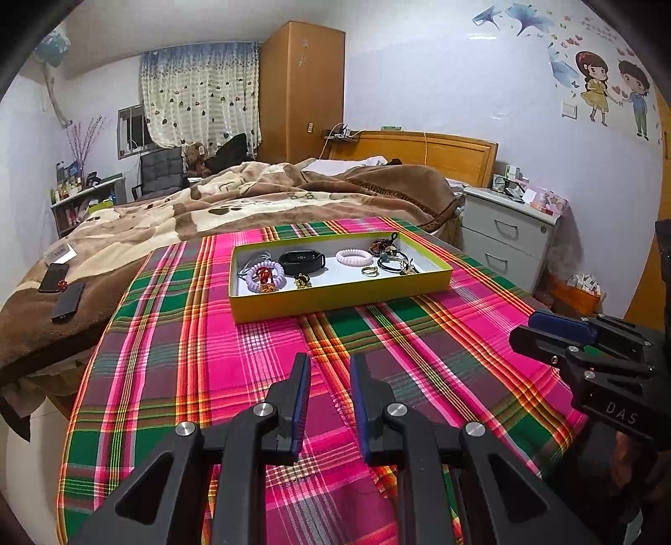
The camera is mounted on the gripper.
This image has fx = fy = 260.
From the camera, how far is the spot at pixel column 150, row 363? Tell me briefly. Roughly 0.20 m.
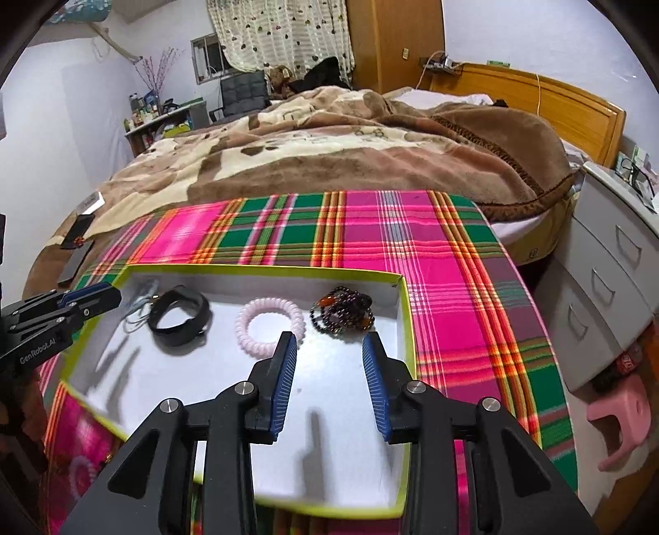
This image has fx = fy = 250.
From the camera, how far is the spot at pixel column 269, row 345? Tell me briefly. Roughly 0.17 m.
